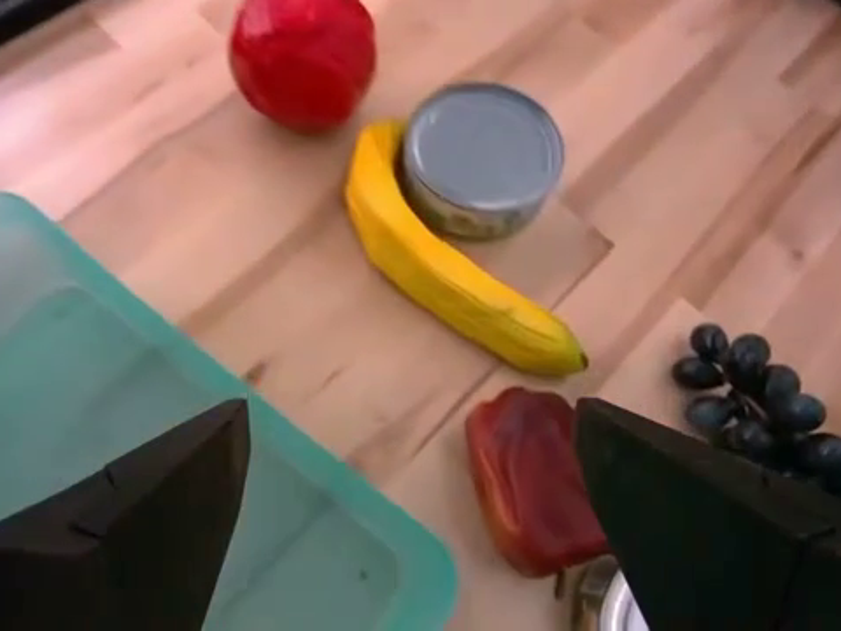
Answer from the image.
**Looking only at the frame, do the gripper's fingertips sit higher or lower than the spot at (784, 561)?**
Higher

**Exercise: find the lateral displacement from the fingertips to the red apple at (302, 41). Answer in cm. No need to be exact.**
4 cm to the left

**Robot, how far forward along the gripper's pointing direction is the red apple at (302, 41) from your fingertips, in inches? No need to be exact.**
Roughly 8 in

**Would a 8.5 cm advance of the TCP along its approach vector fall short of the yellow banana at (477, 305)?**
Yes

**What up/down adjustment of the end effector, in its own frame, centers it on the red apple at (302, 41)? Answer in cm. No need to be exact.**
9 cm up

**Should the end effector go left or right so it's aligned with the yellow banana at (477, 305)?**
Right

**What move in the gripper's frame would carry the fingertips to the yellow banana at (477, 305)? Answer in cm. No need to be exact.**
4 cm to the right; 3 cm down; 16 cm forward

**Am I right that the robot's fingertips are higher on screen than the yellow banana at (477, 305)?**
No

